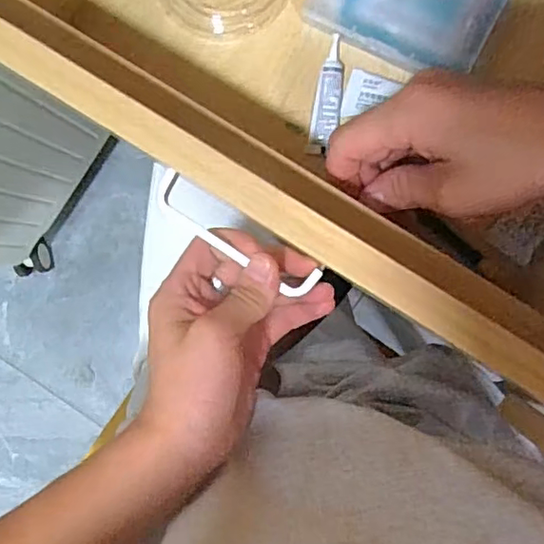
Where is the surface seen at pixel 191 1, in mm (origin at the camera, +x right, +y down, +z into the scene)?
(-50, -168, 373)

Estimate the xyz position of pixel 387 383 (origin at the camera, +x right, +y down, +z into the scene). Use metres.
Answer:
(0.083, 0.081, 0.428)

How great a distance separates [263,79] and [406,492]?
254 mm

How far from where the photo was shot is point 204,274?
0.329 metres

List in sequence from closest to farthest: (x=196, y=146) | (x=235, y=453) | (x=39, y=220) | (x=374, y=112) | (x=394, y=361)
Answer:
1. (x=196, y=146)
2. (x=374, y=112)
3. (x=235, y=453)
4. (x=394, y=361)
5. (x=39, y=220)

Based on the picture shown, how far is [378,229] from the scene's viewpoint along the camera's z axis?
294 millimetres

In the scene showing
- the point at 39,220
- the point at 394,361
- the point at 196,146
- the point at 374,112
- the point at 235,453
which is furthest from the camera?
the point at 39,220

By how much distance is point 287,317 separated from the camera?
34.7 cm

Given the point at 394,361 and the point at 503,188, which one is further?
the point at 394,361

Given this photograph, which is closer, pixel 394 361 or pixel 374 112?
pixel 374 112

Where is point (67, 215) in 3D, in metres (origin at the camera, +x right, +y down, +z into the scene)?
(-0.345, -0.094, 0.978)

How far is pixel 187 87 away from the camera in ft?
1.223

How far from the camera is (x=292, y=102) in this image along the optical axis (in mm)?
371

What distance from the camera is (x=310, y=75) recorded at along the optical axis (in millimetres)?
370

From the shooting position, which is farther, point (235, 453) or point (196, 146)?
point (235, 453)

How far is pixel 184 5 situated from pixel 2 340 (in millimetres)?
802

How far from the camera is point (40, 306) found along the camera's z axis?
39.12 inches

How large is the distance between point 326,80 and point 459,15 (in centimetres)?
8.4

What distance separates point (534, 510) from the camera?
0.261 m

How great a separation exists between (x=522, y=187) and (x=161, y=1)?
245 millimetres

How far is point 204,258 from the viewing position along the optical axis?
33.0 cm

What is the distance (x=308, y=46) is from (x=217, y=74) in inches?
2.31

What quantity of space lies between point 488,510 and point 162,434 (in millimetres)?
157
